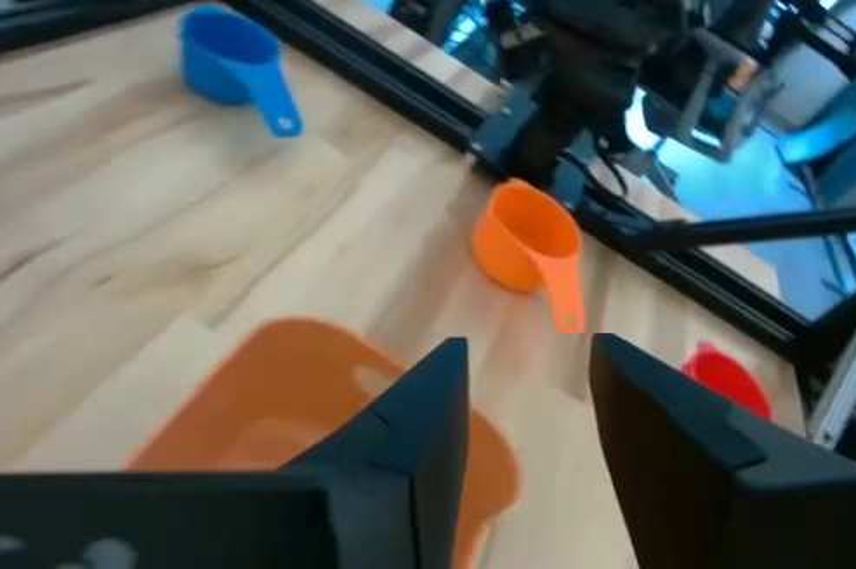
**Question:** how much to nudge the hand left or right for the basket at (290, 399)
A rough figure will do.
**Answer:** Compared with the fingertips, the basket at (290, 399) sits off to the side by 11 centimetres left.

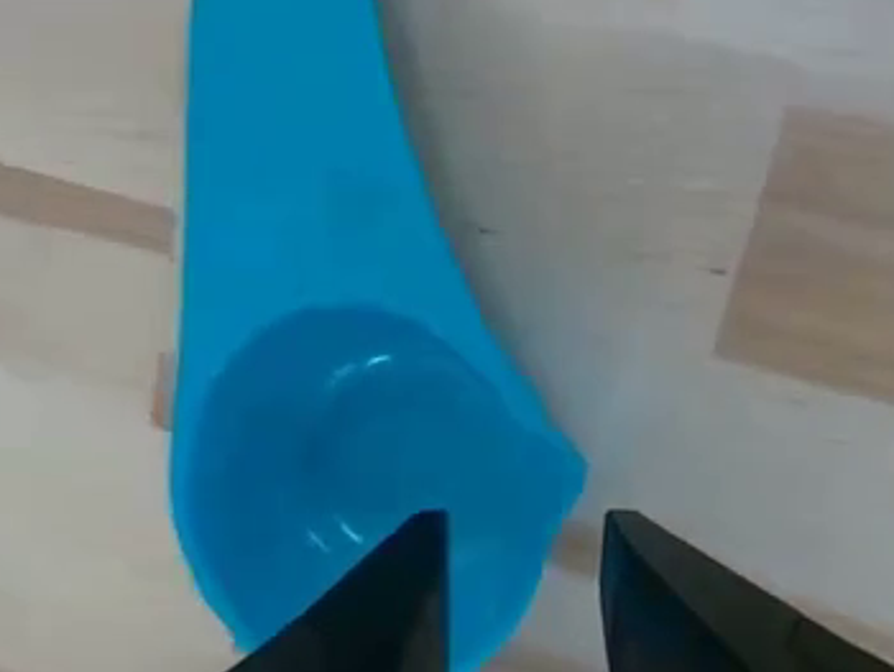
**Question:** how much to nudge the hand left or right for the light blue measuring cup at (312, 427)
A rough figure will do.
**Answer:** Compared with the fingertips, the light blue measuring cup at (312, 427) sits off to the side by 3 centimetres left.

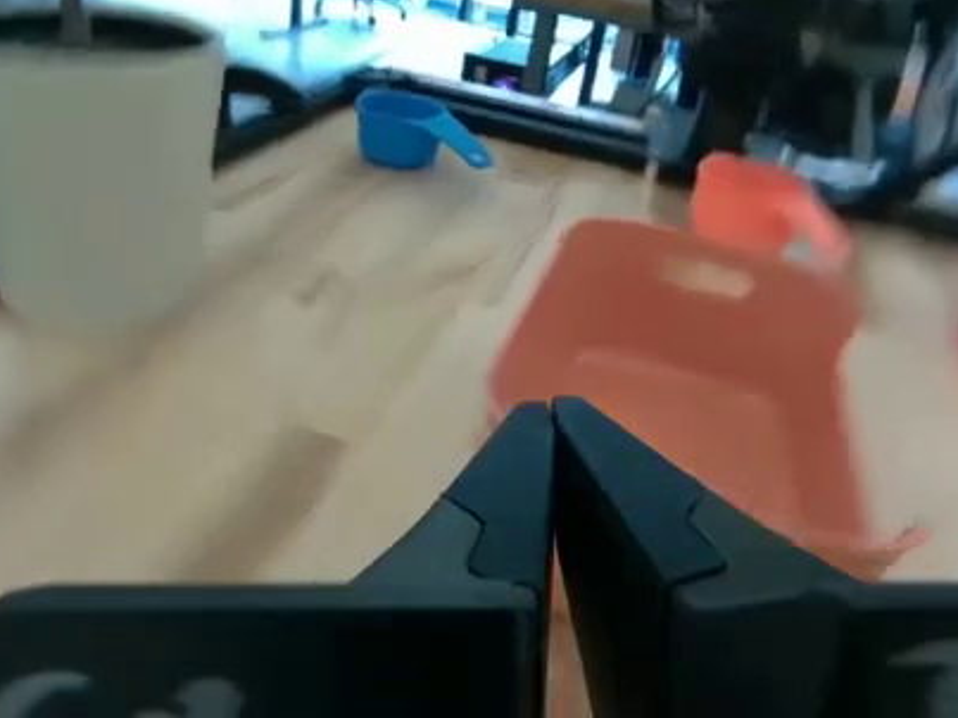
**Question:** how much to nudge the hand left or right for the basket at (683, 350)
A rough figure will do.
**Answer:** Compared with the fingertips, the basket at (683, 350) sits off to the side by 10 centimetres right.

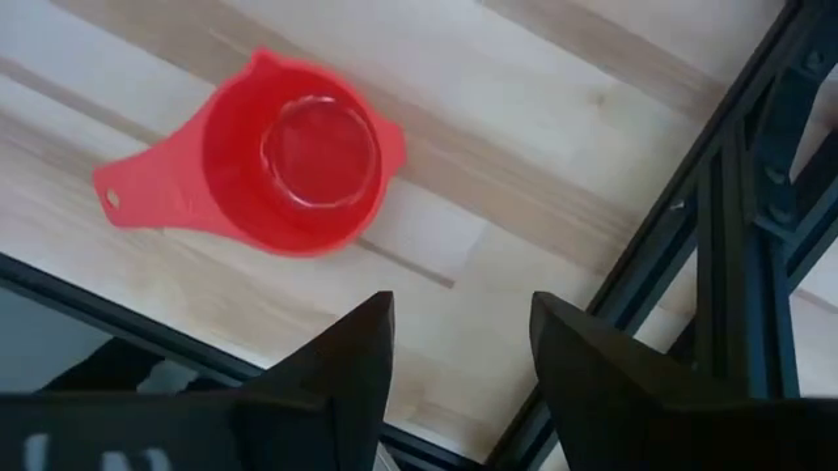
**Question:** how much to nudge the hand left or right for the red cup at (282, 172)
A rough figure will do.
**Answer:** Compared with the fingertips, the red cup at (282, 172) sits off to the side by 8 centimetres left.

